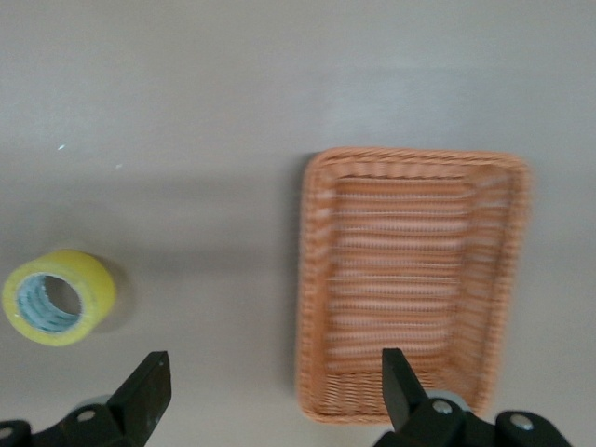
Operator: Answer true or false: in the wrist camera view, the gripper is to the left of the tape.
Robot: False
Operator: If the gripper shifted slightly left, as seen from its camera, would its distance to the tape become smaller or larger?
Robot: Smaller
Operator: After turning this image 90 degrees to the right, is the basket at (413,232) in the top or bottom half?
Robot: Bottom
